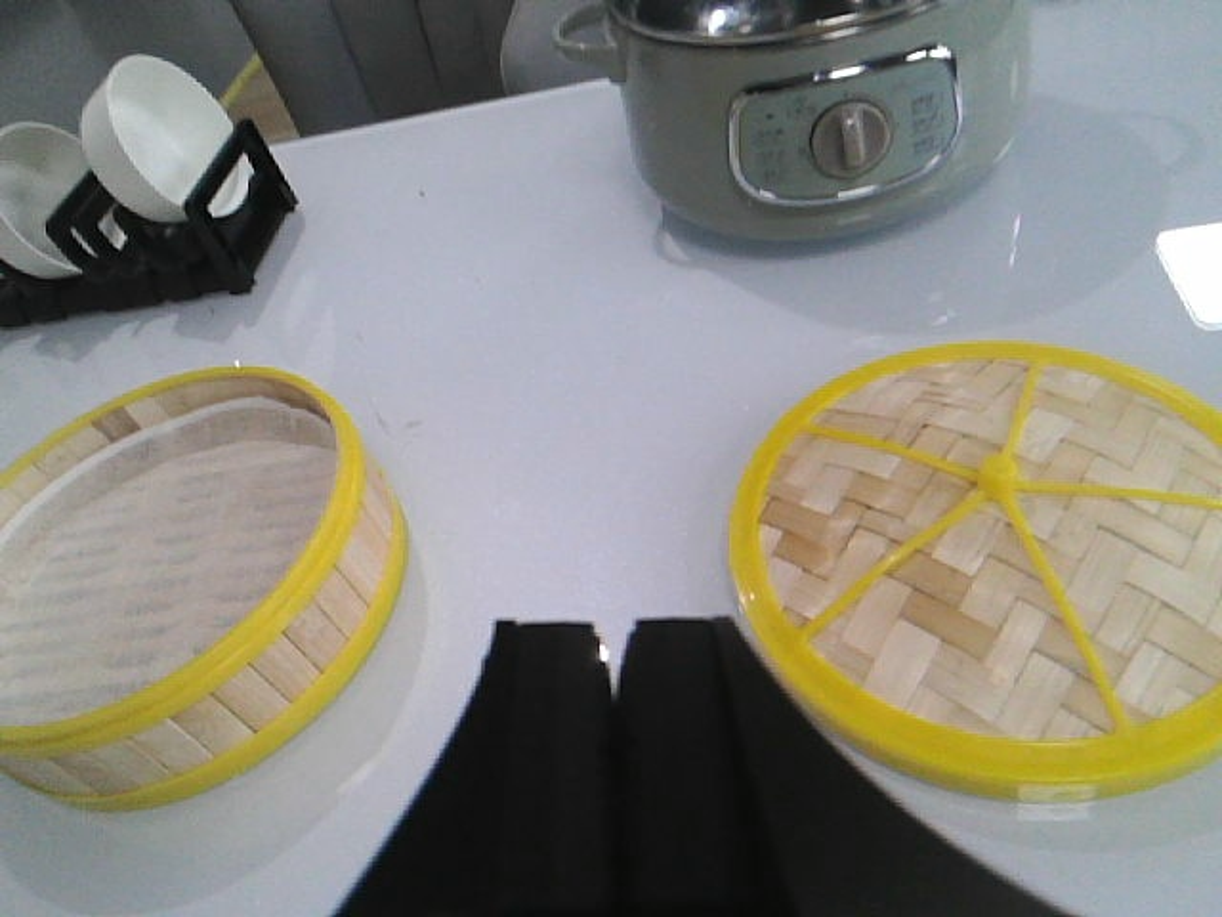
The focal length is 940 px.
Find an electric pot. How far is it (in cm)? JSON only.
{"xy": [791, 119], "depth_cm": 48.9}
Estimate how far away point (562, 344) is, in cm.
56.8
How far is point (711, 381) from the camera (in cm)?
51.7
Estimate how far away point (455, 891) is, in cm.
7.1
